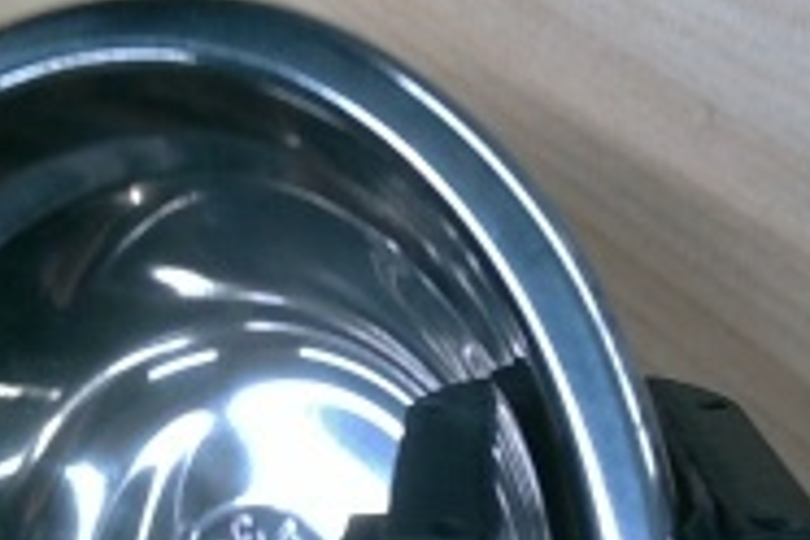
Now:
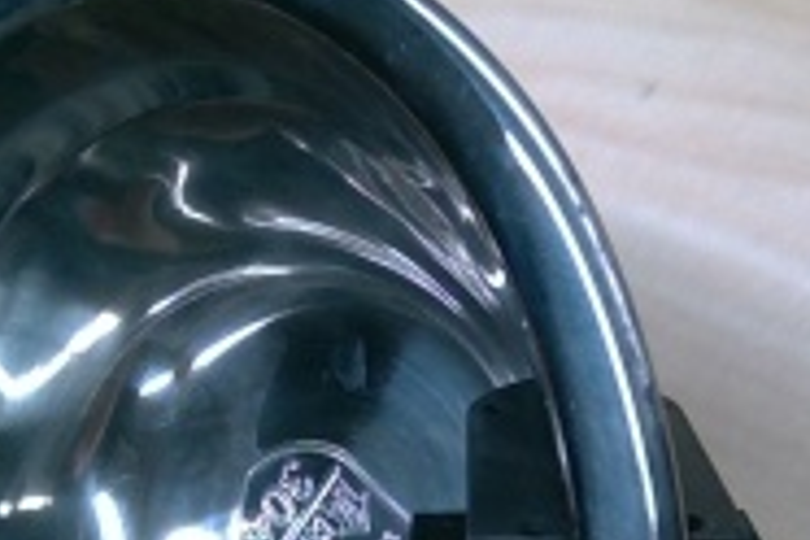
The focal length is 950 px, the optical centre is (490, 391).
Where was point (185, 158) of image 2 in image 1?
moved
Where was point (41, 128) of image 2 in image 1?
moved
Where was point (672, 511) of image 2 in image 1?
on the gripper
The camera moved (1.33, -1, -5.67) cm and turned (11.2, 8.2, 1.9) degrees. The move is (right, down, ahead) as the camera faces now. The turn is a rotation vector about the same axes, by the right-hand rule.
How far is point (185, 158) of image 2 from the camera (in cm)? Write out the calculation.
Match in image 1: it moved, so can't triangulate
Estimated depth ≈ 14.9 cm
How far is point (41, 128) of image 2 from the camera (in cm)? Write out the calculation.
Match in image 1: it moved, so can't triangulate
Estimated depth ≈ 14.4 cm
